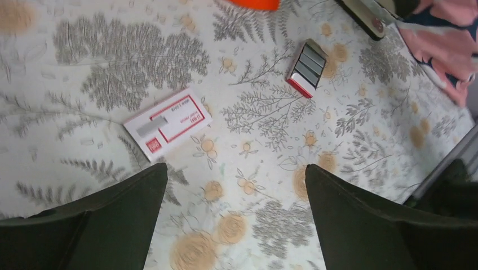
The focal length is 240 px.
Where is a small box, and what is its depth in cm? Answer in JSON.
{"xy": [163, 126], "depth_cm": 21.0}
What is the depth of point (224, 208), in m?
0.230
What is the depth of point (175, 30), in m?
0.242
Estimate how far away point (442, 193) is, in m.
0.386
